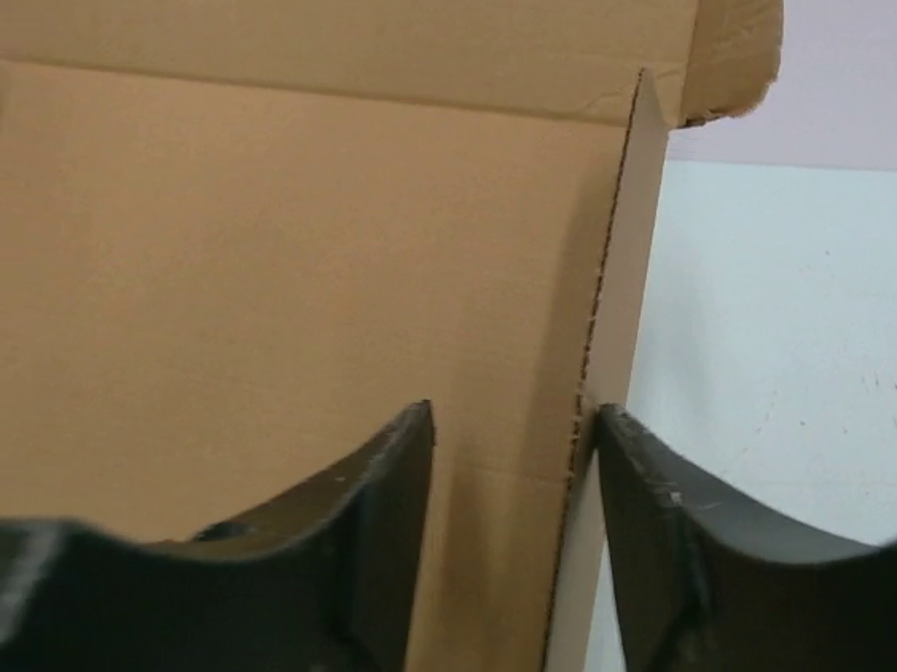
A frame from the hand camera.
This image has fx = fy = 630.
Q: Compute the distance between the fingertips and the box @ [313, 196]. In centimetres, please. Roughly is fine.
A: 11
